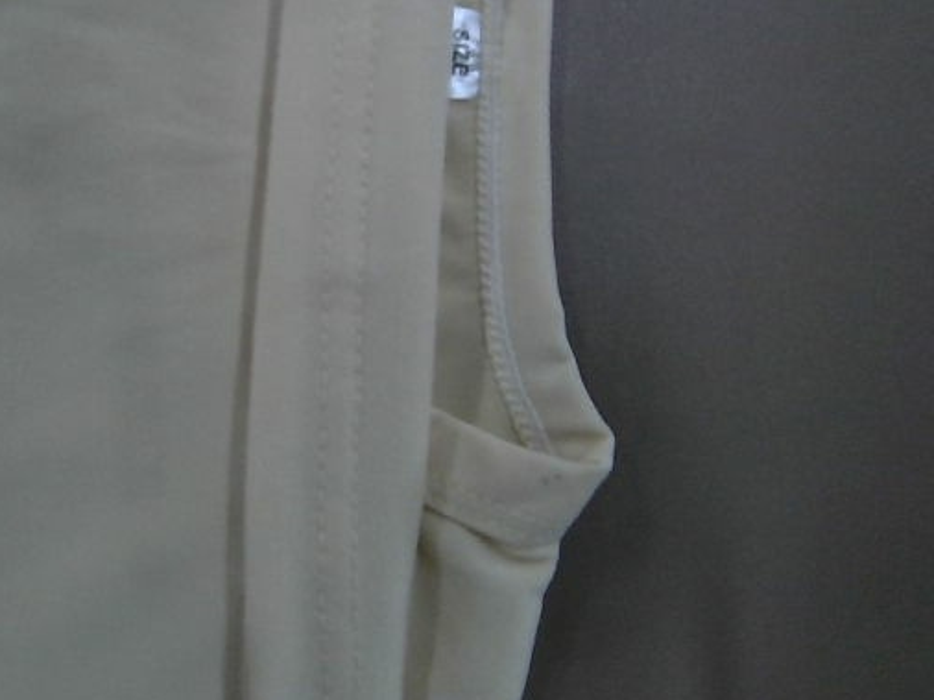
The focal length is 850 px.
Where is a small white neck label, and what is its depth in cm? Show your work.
Position in the image: (462, 54)
Endpoints: (464, 101), (468, 8)
Size in pixels = sqrt((468 - 464)**2 + (101 - 8)**2) = 93 px
Physical size ~ 2.0 cm
Distance = focal length * physical size / size in pixels = 850 * 2.0 / 93 = 18.3 cm
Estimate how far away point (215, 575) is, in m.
0.161
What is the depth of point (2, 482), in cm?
16.0
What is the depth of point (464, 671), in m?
0.160
